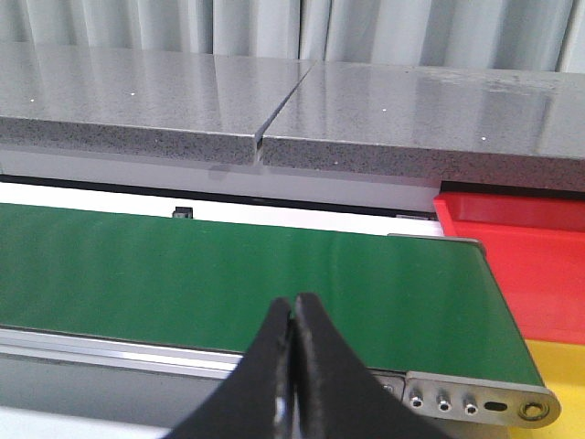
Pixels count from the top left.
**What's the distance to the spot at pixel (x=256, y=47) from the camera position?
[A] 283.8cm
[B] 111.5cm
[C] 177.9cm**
[B] 111.5cm

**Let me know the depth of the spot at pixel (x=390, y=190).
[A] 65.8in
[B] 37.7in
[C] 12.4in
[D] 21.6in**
[D] 21.6in

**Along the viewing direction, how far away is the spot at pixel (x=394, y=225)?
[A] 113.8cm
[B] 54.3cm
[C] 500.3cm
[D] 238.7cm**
[B] 54.3cm

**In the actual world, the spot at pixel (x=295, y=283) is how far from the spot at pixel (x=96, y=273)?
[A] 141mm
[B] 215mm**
[A] 141mm

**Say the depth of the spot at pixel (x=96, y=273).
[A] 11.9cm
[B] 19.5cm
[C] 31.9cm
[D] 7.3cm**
[C] 31.9cm

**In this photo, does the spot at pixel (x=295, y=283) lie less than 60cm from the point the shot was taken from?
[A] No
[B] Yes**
[B] Yes

